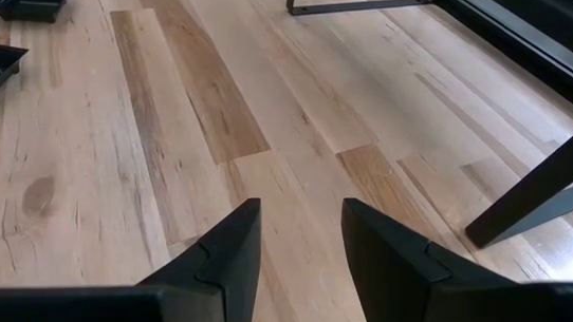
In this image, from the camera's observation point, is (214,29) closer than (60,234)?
No

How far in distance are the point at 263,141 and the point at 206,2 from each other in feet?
0.736

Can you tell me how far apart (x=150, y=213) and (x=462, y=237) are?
7.96 inches

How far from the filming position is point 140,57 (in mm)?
306

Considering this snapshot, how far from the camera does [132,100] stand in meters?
0.270

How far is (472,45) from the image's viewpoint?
1.330ft

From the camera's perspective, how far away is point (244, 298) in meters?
0.077

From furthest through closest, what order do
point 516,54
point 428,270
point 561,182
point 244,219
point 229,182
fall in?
1. point 516,54
2. point 229,182
3. point 561,182
4. point 244,219
5. point 428,270

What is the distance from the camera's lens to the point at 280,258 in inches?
7.98

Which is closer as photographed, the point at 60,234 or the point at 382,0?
the point at 60,234

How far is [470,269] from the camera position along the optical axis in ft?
0.208

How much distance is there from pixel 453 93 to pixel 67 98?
34.4cm

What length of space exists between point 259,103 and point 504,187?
203mm

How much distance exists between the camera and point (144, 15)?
1.159 feet

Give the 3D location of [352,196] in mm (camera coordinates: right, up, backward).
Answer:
(46, -25, -240)

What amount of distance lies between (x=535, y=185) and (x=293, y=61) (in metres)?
0.226

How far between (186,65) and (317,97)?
4.81 inches

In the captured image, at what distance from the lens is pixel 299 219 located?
222 mm

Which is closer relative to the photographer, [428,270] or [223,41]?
[428,270]

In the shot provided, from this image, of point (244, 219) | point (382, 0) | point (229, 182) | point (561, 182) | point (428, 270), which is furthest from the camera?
point (382, 0)

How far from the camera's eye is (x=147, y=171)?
0.228 metres

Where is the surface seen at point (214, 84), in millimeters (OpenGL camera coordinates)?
(-63, 66, -295)

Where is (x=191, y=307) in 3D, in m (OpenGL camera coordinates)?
(-0.012, -0.018, -0.043)
